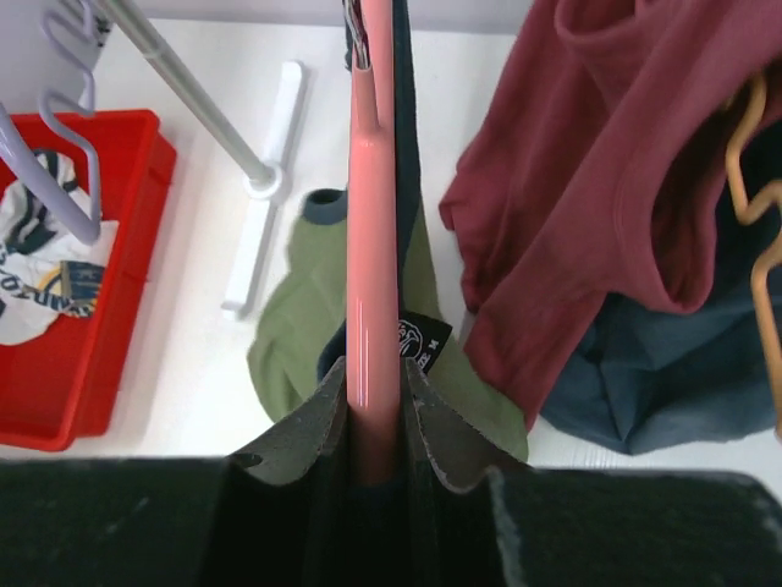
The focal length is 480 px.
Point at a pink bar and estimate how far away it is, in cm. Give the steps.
Pixel: (373, 317)
Edges: (348, 242), (395, 242)
Size in the image = 395 − 348 = 47 px
Physical size ≈ 1.1 cm
Depth = focal length × physical size / size in the image = 480 × 1.1 / 47 = 11.2 cm
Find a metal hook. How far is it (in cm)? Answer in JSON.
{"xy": [354, 18], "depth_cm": 12.5}
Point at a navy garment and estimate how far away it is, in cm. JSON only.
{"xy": [653, 379], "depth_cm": 39.2}
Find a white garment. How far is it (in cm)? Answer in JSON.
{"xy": [47, 268], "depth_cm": 59.3}
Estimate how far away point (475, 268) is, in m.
0.532
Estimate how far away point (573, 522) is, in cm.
3.2
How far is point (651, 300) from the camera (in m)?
0.259
